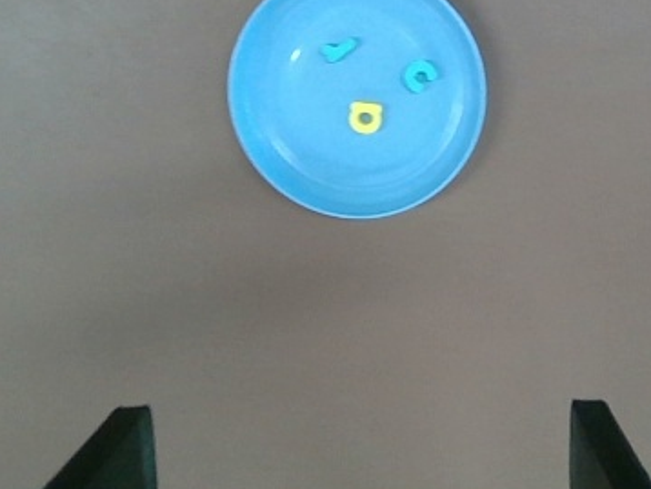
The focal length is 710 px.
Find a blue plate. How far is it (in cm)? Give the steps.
Pixel: (355, 73)
Opposite edges: (265, 0), (448, 182)
Span in the image = √((448 - 265)² + (182 - 0)²) = 258 px
Real span ≈ 19.8 cm
Depth = focal length · real span / span in the image = 710 · 19.8 / 258 = 54.5 cm
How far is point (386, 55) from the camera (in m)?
0.553
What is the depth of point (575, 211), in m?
0.579
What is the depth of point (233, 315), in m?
0.611
